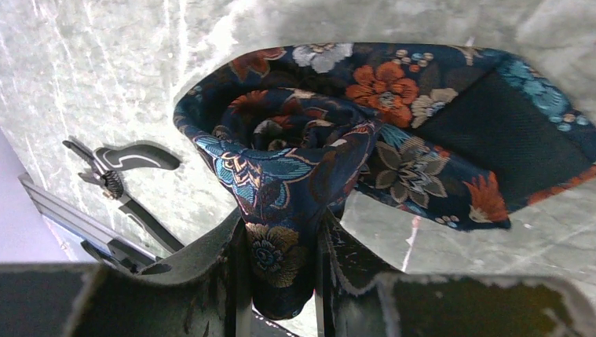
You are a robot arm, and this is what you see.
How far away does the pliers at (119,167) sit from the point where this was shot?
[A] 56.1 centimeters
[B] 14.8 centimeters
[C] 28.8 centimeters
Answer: [C]
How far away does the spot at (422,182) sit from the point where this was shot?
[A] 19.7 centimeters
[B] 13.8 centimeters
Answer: [B]
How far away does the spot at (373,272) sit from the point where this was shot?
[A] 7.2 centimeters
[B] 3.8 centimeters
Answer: [A]
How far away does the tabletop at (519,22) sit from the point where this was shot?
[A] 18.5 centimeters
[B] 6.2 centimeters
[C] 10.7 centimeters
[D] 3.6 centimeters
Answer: [C]
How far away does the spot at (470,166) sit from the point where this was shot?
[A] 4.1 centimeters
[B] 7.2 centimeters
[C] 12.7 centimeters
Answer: [C]
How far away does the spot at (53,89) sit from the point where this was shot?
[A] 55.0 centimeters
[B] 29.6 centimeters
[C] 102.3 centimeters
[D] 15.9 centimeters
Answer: [B]
